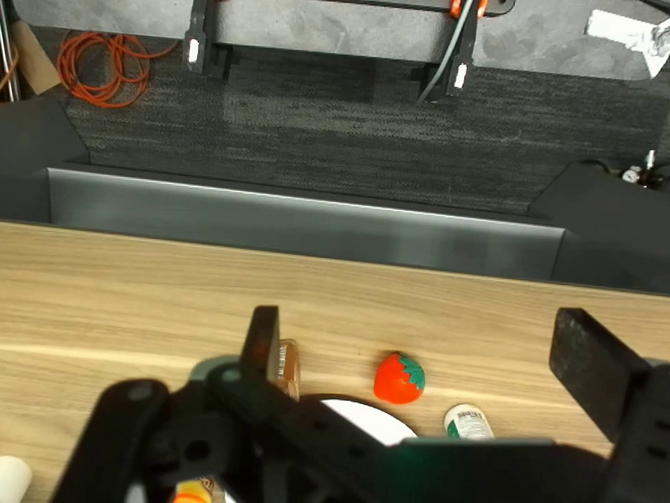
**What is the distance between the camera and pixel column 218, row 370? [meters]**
0.114 m

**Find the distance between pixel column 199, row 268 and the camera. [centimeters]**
46.8 cm

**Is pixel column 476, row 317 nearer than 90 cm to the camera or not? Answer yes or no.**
yes

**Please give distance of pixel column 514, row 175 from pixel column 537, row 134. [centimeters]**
12.8 cm

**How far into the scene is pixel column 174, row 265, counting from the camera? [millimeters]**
467 mm

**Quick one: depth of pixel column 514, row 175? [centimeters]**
153.1 cm

